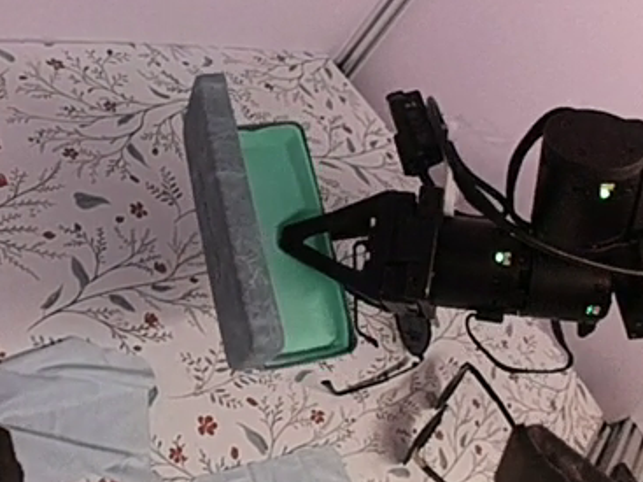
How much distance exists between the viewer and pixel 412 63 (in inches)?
36.43

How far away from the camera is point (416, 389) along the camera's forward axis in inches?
22.93

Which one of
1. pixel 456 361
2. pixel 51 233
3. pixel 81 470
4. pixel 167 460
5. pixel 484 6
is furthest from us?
pixel 484 6

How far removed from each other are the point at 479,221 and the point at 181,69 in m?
0.47

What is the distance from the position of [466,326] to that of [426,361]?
97mm

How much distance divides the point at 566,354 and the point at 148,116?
649 millimetres

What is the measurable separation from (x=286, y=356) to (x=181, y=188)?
0.874 feet

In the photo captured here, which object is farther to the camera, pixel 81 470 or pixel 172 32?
pixel 172 32

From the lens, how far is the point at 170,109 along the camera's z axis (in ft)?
2.04

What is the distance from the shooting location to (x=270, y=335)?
27.5 centimetres

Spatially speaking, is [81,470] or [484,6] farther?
[484,6]

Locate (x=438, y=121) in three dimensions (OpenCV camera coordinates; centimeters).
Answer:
(7.2, -7.1, 35.2)

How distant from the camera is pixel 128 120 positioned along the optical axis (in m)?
0.57

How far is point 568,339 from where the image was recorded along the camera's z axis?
842mm

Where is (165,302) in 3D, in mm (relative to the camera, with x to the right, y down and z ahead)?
(-125, 51, 469)

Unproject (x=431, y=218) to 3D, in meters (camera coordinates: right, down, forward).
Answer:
(0.061, -0.012, 0.326)

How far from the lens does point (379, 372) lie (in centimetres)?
56.7

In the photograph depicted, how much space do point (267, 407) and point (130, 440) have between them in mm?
122

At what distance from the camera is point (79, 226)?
0.46m

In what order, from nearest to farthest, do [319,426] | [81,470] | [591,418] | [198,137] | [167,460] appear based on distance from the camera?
[198,137] → [81,470] → [167,460] → [319,426] → [591,418]

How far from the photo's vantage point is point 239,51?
78.3 centimetres

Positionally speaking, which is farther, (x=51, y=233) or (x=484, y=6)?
(x=484, y=6)

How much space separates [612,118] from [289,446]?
1.085ft
